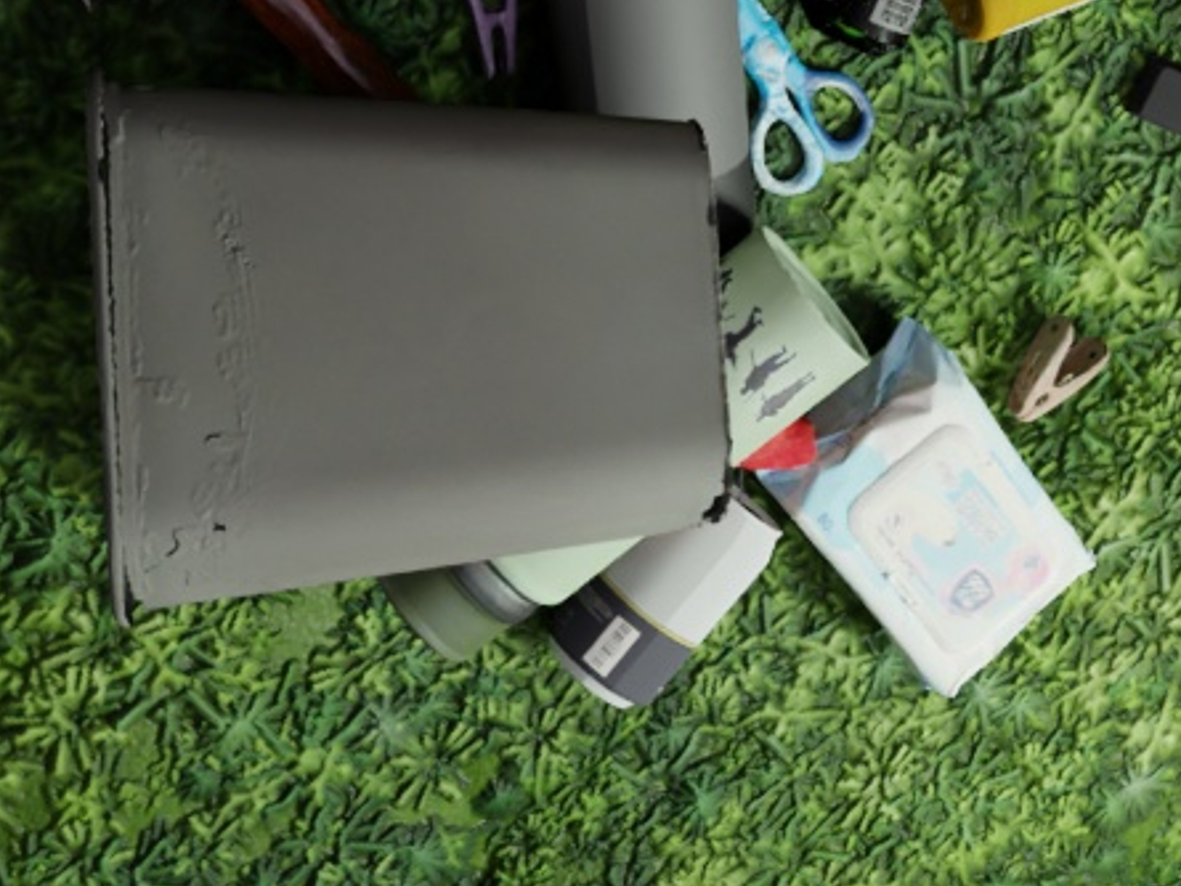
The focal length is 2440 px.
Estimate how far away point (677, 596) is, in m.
1.144
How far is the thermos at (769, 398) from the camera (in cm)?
106.3
